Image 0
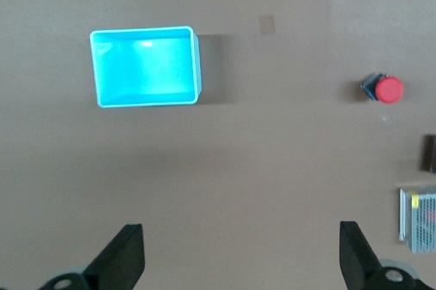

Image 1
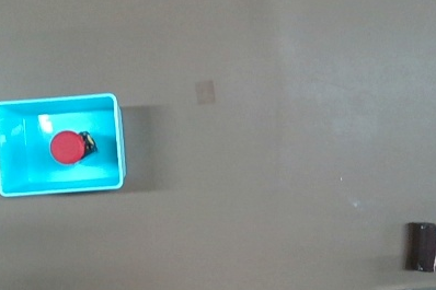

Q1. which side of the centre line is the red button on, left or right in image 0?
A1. Right.

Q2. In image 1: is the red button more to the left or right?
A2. Left.

